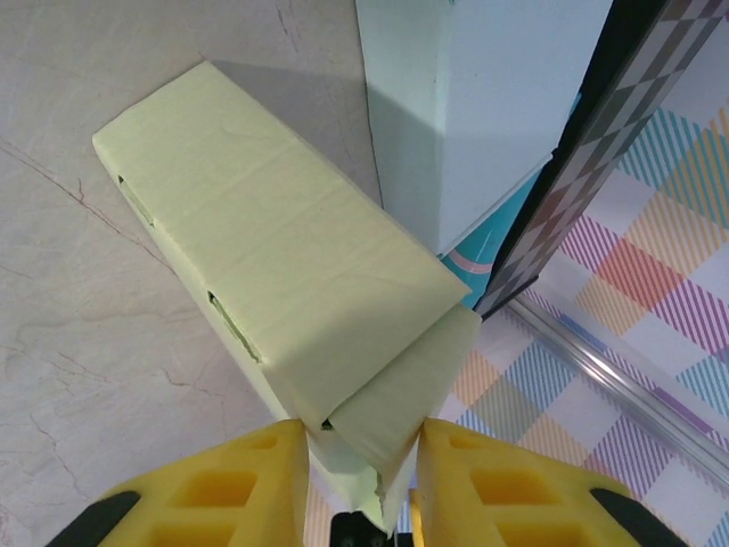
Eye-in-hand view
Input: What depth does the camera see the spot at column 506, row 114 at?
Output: 7.4 in.
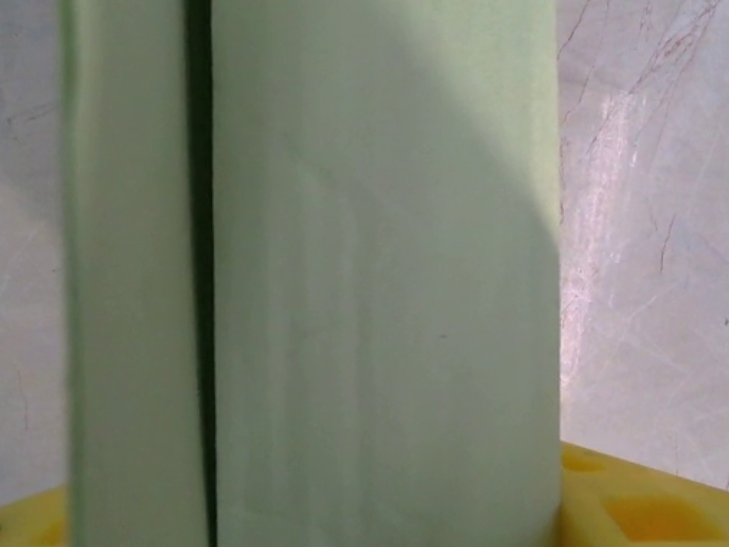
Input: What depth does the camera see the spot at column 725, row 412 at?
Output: 6.9 in.
